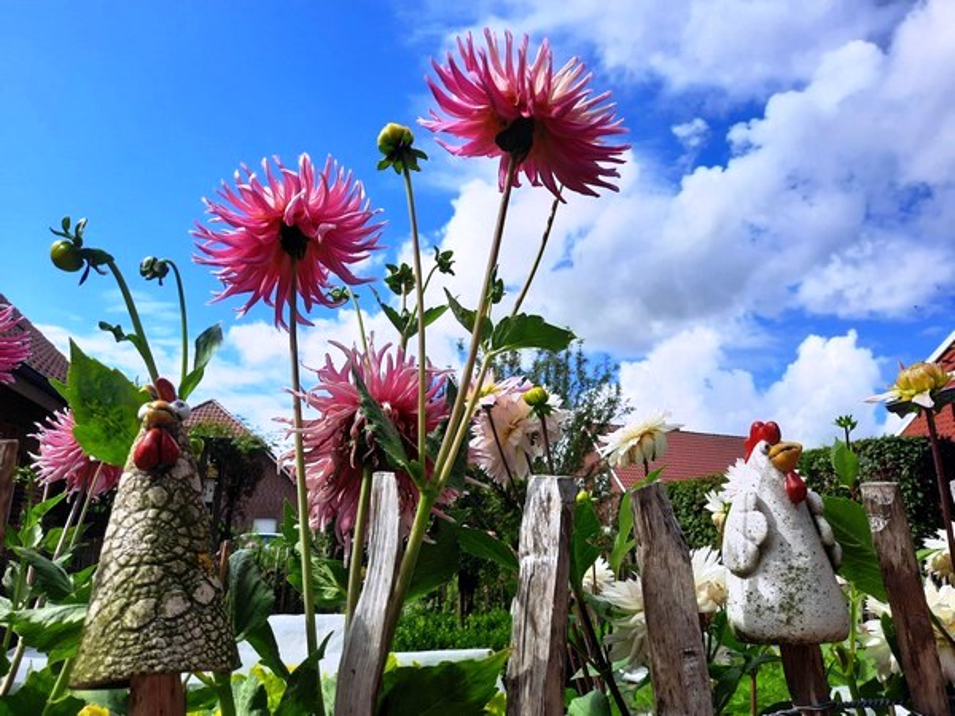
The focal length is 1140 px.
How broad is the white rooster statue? 108mm
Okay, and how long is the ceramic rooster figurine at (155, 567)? 218mm
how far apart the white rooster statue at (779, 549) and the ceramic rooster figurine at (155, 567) 581mm
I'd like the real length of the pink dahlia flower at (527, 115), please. 180mm
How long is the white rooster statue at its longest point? 215mm
